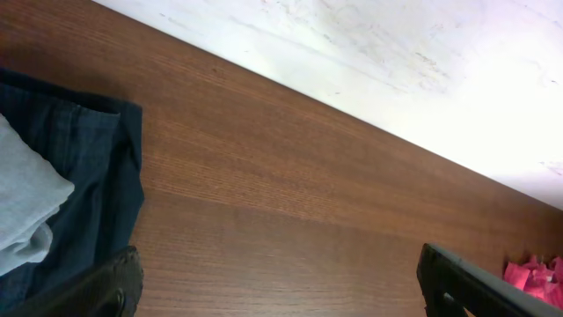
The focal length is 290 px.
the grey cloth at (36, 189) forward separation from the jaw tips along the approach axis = 6.5 cm
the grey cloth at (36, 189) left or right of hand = left
